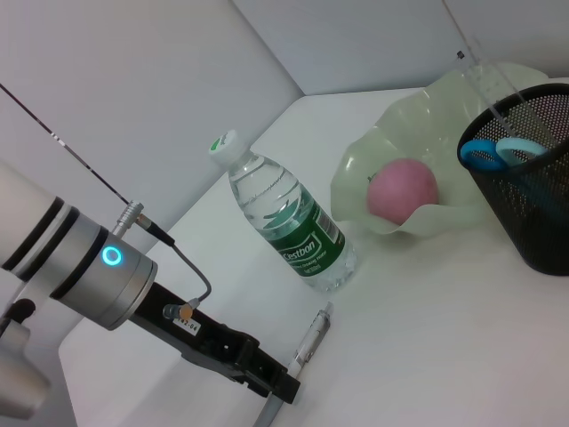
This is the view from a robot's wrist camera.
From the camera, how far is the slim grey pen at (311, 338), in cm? It's 47.5 cm away.
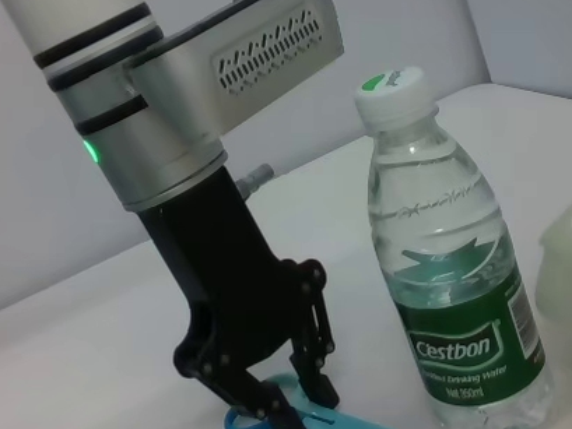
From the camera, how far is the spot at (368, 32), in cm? It's 84.6 cm away.
